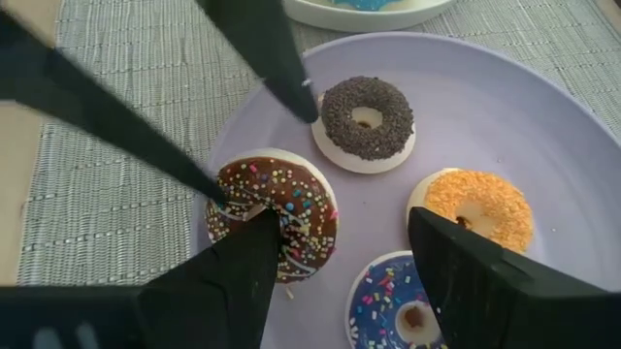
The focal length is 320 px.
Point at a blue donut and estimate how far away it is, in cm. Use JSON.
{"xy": [386, 292], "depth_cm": 11.3}
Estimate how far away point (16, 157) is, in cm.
14.7
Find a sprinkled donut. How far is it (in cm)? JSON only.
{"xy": [270, 178], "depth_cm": 9.9}
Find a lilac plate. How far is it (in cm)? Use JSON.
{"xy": [503, 125], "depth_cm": 17.0}
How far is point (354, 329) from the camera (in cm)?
11.1
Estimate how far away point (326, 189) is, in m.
0.105
